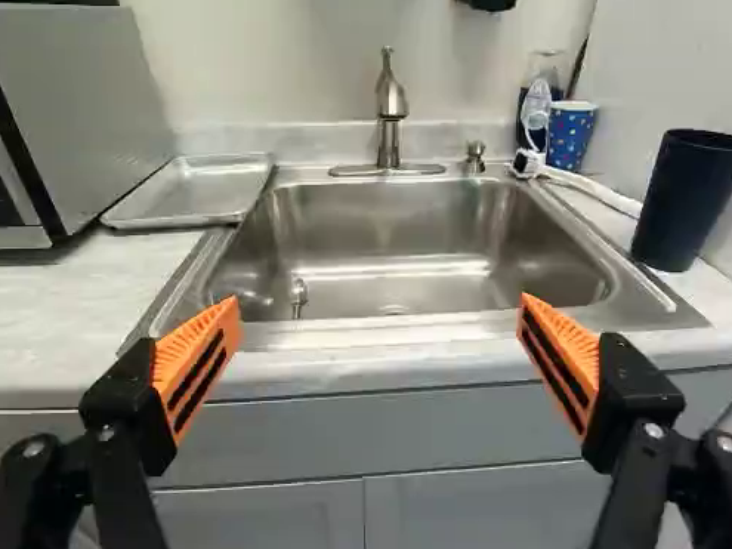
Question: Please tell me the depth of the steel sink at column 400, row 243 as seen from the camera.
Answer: 0.804 m

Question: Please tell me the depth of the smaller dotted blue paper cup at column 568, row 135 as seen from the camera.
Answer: 0.706 m

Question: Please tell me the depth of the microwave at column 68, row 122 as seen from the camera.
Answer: 0.507 m

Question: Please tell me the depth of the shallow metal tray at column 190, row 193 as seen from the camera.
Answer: 0.692 m

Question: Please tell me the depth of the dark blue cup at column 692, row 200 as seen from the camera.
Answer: 0.413 m

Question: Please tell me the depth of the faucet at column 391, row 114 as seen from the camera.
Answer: 0.698 m

